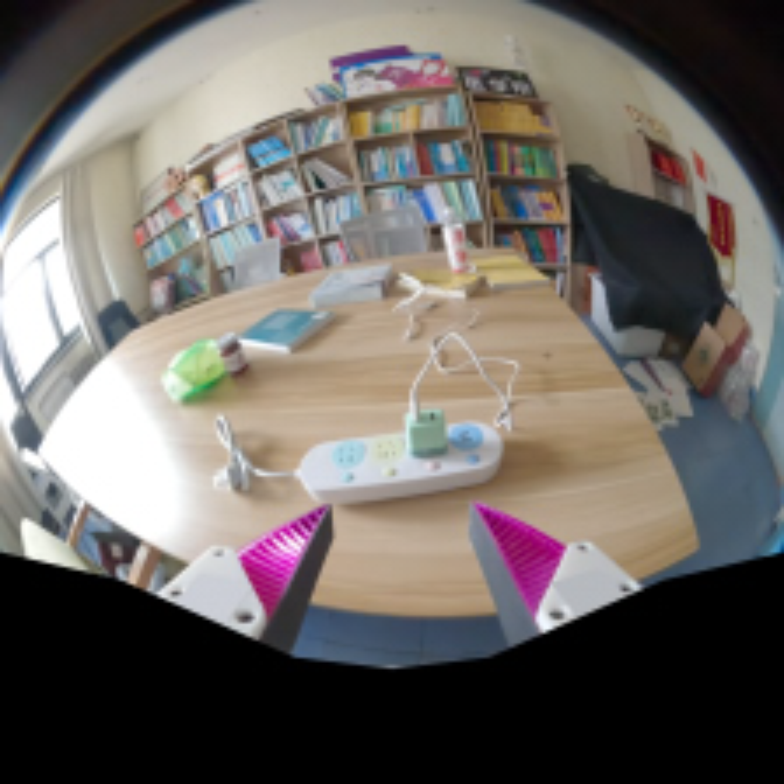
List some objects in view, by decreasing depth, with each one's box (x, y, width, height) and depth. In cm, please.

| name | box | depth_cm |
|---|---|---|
| wooden bookshelf | [133, 186, 84, 122] | 230.8 |
| gray chair | [224, 238, 60, 52] | 224.6 |
| wooden bookshelf | [186, 84, 384, 217] | 191.8 |
| gray chair | [340, 203, 90, 59] | 167.3 |
| gray book | [308, 262, 84, 46] | 88.0 |
| white bottle | [441, 206, 28, 67] | 78.1 |
| teal book | [242, 308, 94, 46] | 75.9 |
| small dark bottle | [217, 332, 31, 42] | 62.2 |
| green plastic bag | [161, 340, 63, 62] | 61.7 |
| white charging cable | [410, 332, 112, 98] | 40.7 |
| white charging cable | [214, 413, 84, 77] | 39.0 |
| white power strip | [298, 424, 206, 80] | 34.2 |
| green charger | [406, 410, 42, 48] | 32.6 |

